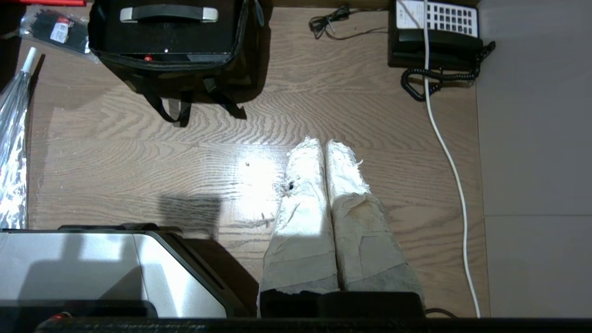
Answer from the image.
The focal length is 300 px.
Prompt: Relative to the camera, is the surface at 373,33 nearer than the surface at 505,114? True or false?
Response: false

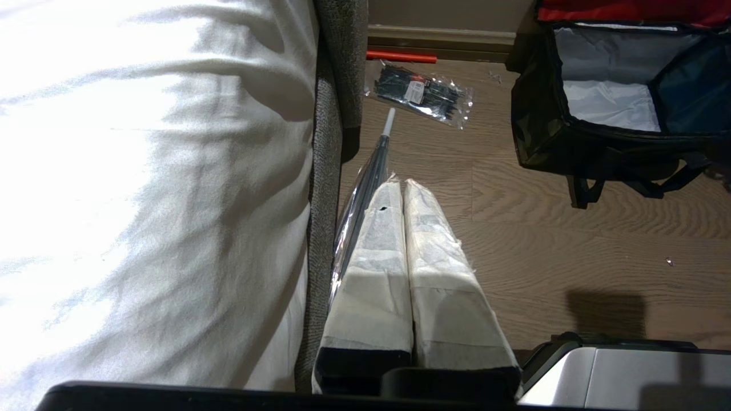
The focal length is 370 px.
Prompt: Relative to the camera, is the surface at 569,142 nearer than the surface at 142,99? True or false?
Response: false

